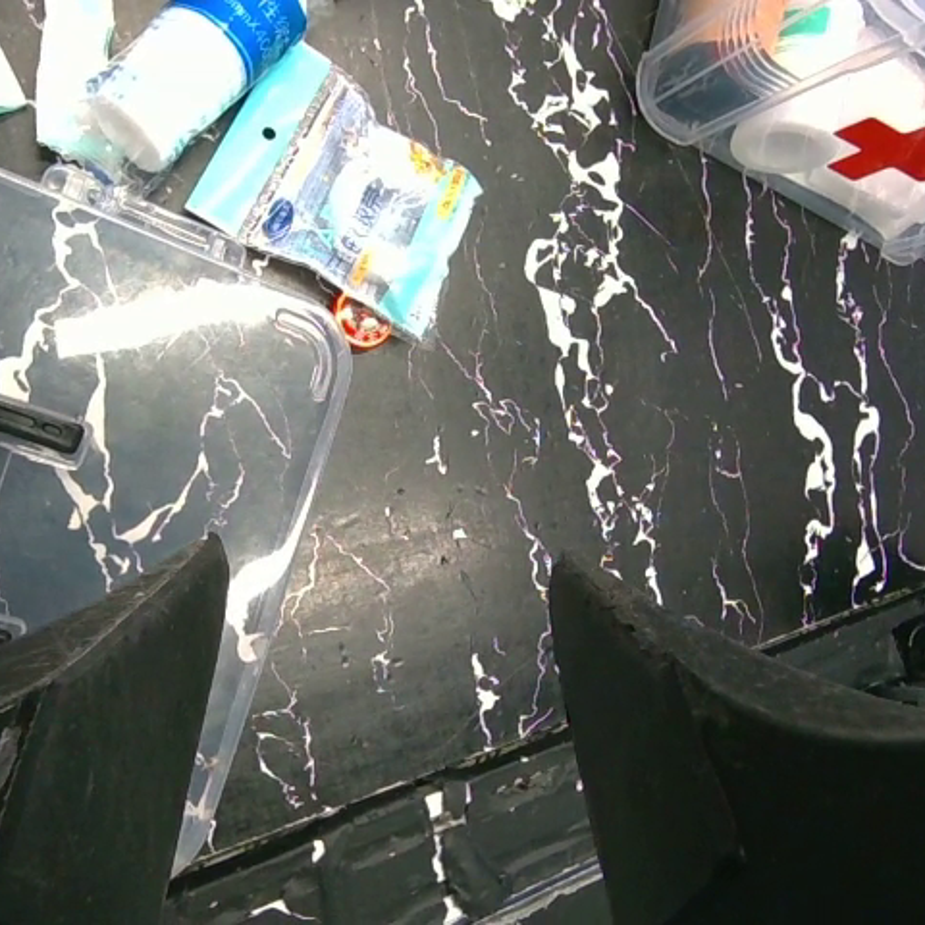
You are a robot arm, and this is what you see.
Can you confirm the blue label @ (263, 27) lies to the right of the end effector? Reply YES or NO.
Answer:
NO
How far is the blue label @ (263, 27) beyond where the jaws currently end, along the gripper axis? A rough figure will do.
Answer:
19 cm
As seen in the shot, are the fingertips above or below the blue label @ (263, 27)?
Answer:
below
